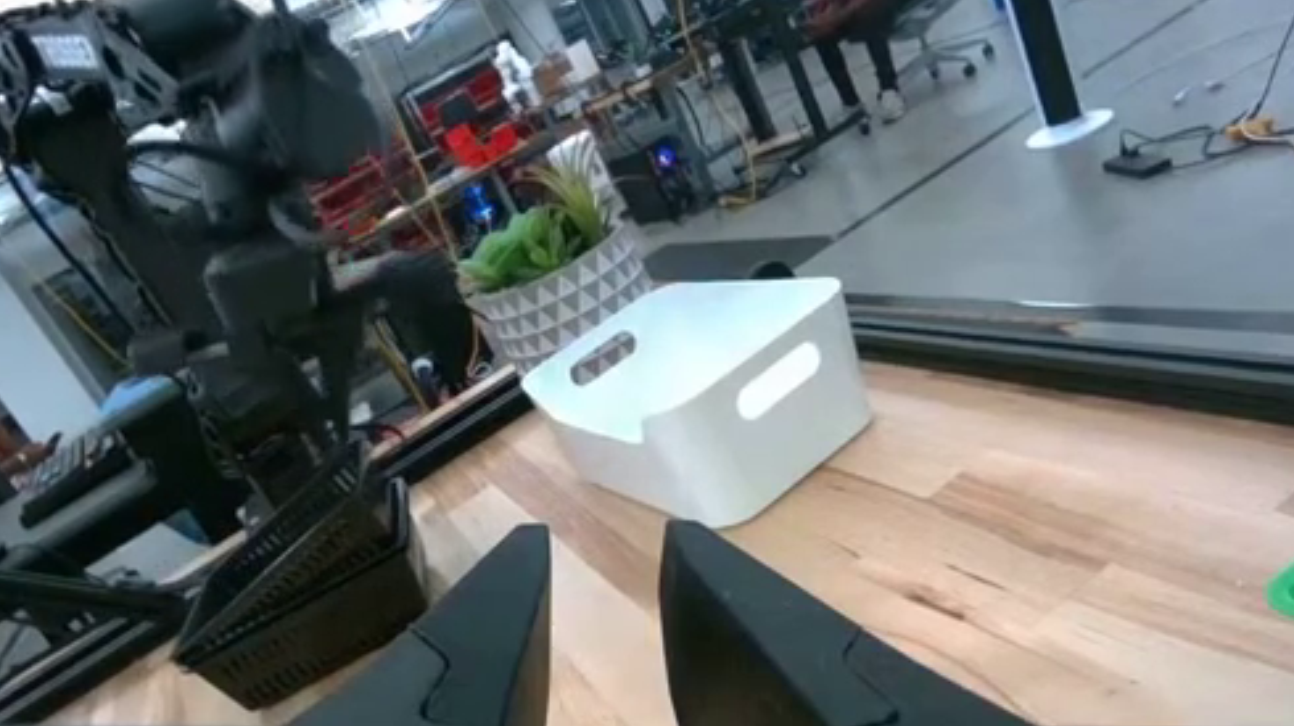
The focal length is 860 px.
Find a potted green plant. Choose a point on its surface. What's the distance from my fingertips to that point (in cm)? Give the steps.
Where the fingertips would meet: pixel (610, 559), depth ≈ 10.9 cm
Potted green plant: pixel (555, 273), depth ≈ 69.5 cm
Ahead = object depth - fingertip depth = 69.5 - 10.9 = 58.6 cm
Right of the fingertips ≈ 1.3 cm
Down from the fingertips ≈ -13.2 cm
Total distance = √(ahead² + right² + down²) = √(58.6² + 1.3² + (-13.2)²) = 60.1 cm
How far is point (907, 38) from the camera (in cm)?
406.9
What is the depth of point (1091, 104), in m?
3.281
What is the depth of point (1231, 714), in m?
0.243
